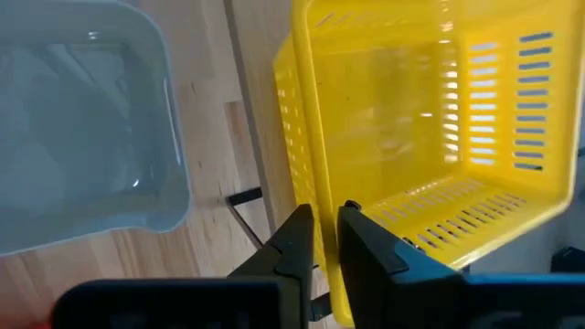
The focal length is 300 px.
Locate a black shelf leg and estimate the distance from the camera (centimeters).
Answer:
(243,197), 29.8 centimeters

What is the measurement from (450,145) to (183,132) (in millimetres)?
214

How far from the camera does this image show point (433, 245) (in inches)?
5.40

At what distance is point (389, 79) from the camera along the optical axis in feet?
0.549

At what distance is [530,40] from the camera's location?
0.157m

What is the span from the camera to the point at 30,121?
8.37 inches

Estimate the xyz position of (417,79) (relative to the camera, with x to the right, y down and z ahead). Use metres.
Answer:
(0.071, -0.051, 0.175)

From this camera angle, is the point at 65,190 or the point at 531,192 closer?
the point at 531,192

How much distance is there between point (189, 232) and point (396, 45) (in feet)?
0.776

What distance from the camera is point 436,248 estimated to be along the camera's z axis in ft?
0.443

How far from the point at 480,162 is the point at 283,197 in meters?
0.133

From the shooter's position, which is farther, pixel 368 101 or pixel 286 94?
pixel 368 101

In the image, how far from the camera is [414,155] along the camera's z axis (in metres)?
0.182

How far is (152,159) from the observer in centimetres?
25.4

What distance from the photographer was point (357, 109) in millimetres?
162

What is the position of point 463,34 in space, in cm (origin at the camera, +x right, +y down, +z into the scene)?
(10.1, -8.0, 17.7)

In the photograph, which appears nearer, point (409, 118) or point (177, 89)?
point (409, 118)

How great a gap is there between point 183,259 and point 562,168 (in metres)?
0.296
